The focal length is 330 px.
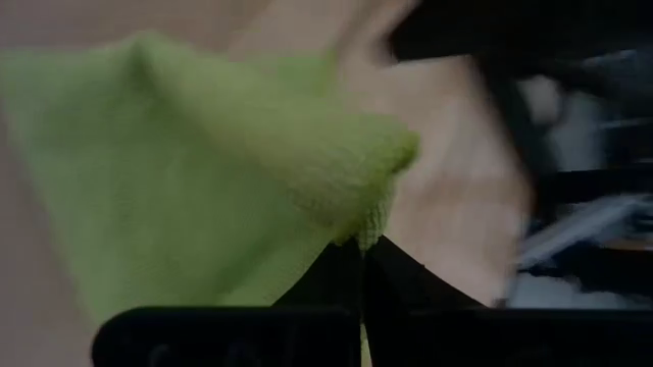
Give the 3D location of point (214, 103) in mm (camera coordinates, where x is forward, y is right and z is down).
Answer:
(150, -52, -38)

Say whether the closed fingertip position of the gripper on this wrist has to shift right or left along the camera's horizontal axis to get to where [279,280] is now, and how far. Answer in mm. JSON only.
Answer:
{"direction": "left", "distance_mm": 38}

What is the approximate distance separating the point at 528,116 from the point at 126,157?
1.406 ft

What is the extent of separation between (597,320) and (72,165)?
159 millimetres

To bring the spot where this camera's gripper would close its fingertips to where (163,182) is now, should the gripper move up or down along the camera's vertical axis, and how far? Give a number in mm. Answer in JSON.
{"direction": "up", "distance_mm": 21}

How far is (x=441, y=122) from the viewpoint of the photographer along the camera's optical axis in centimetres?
29.8

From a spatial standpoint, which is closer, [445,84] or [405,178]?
[405,178]

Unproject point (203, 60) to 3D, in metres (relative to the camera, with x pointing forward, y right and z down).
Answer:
(0.157, -0.060, -0.060)

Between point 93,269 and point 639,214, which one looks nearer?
point 93,269

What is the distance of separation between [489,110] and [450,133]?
0.293 feet

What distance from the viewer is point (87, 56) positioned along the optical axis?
0.129 metres

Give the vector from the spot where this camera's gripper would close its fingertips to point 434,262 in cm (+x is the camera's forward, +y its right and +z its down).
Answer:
(17.8, 8.2, 4.7)

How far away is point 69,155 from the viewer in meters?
0.126

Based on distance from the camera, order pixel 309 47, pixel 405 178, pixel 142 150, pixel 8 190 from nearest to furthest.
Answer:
pixel 8 190 < pixel 142 150 < pixel 309 47 < pixel 405 178

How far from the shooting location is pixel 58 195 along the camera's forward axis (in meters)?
0.124

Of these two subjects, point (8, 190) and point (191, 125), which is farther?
point (191, 125)

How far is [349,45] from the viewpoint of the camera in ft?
0.735

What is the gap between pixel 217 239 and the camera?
165mm

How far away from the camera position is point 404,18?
6.02 inches

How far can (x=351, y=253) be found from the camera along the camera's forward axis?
0.083 metres

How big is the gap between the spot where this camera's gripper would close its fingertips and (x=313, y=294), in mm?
49

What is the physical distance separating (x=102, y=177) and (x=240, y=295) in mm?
85

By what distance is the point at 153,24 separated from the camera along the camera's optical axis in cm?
14.6

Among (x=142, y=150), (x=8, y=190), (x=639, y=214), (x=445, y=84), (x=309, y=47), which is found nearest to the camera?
(x=8, y=190)

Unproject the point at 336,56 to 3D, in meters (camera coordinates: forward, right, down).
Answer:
(0.216, 0.005, -0.086)

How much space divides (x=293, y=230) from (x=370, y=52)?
0.141m

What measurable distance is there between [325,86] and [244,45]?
57 mm
